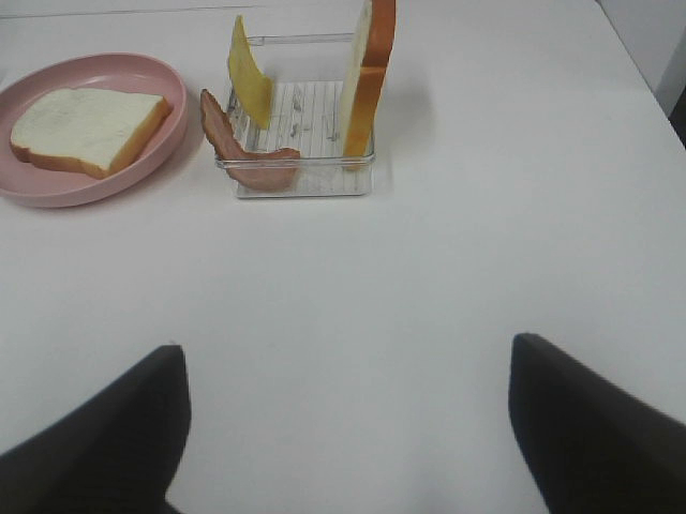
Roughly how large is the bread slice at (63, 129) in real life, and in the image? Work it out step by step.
True size ~ 13.1 cm
Edges: (15, 124), (148, 139)
Size in the image = sqrt((148 - 15)**2 + (139 - 124)**2) = 134 px
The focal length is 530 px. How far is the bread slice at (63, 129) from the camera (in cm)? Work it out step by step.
Depth = focal length * true size / size in the image = 530 * 13.1 / 134 = 51.8 cm
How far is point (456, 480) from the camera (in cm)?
32.0
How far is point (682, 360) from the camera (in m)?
0.359
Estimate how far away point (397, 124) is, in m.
0.530
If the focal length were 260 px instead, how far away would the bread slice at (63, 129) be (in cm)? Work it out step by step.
Depth = focal length * true size / size in the image = 260 * 13.1 / 134 = 25.4 cm
